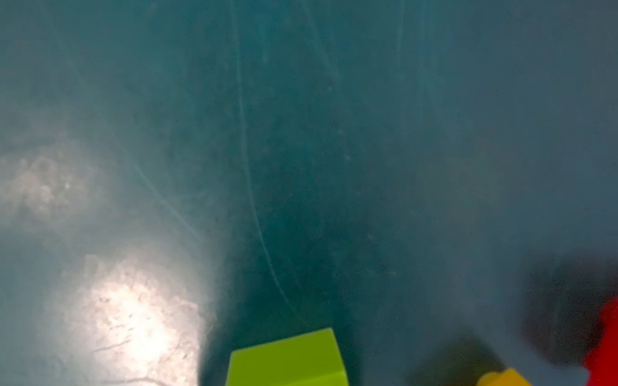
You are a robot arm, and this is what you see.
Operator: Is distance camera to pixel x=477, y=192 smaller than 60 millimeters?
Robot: No
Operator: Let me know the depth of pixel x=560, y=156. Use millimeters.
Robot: About 92 millimeters from the camera.
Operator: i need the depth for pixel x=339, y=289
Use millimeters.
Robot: Depth: 91 millimeters.
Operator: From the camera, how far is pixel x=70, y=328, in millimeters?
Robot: Around 83 millimeters.
